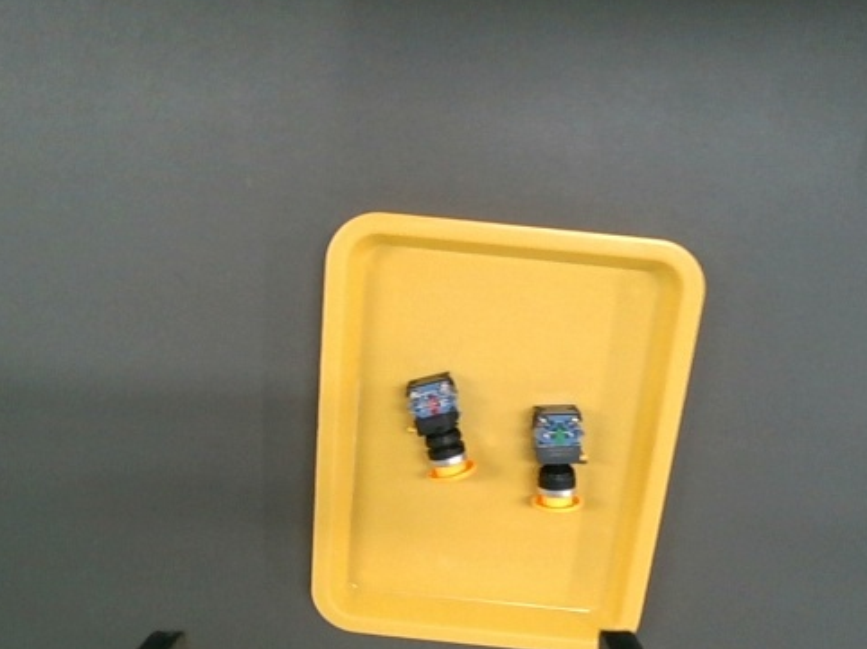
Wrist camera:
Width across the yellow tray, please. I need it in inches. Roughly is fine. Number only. 10
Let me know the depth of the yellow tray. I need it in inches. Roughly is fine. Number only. 21
